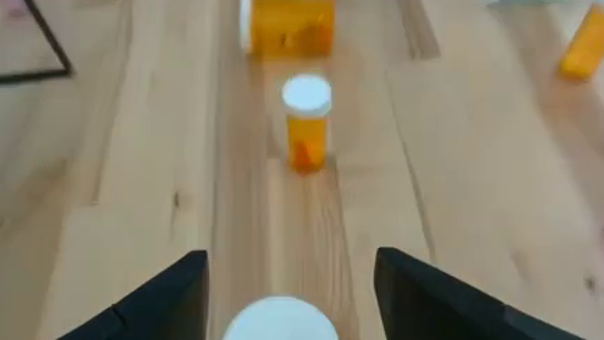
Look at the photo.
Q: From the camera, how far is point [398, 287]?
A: Roughly 9.3 cm.
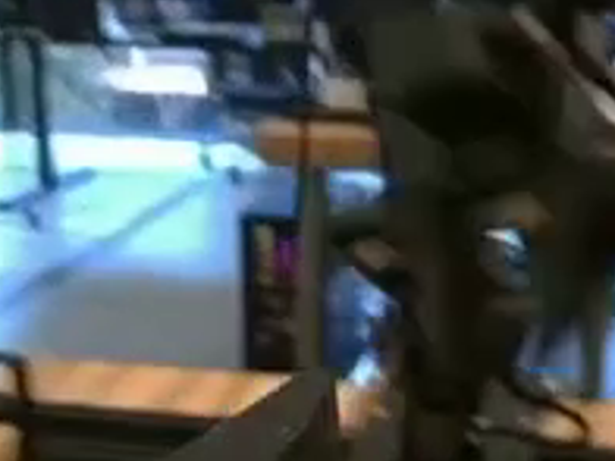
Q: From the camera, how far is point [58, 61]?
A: Roughly 450.5 cm.
